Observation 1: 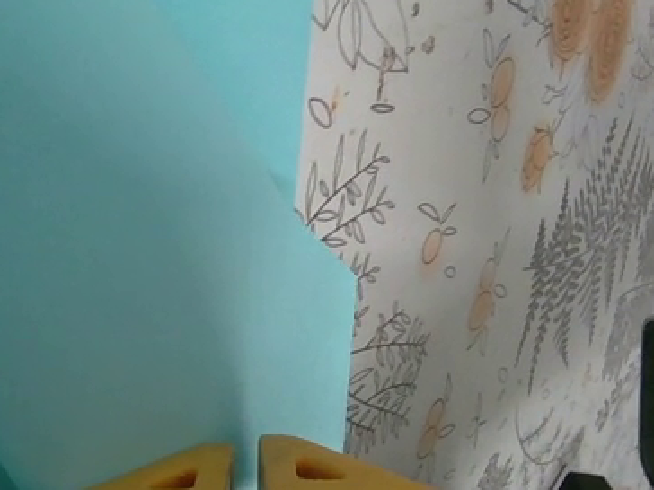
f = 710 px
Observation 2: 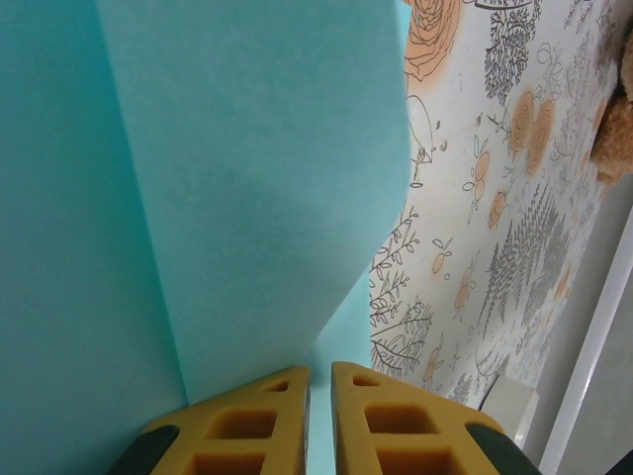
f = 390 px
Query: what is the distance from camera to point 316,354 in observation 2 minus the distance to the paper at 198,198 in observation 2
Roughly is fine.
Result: Around 0.04 m deeper.
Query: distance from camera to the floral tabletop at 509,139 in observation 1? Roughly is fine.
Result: Roughly 0.18 m from the viewpoint.
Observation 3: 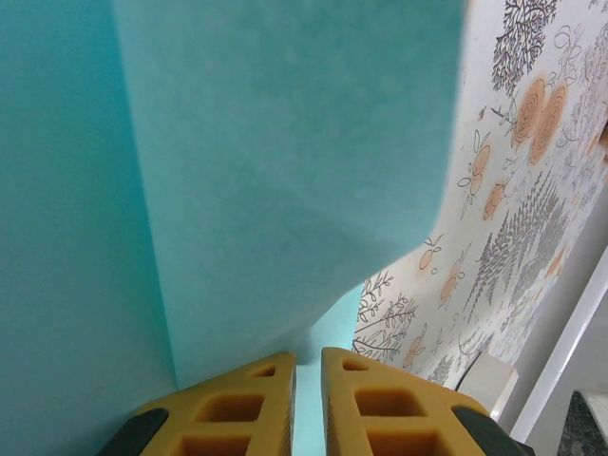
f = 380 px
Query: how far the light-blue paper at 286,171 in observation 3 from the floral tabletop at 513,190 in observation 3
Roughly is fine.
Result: Approximately 0.16 m.
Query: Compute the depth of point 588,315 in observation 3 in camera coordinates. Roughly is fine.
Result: I'd say 0.61 m.
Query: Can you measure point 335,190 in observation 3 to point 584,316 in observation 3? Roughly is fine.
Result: It comes to 0.72 m.
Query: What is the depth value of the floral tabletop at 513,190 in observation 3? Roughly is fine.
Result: It's roughly 0.19 m from the lens.
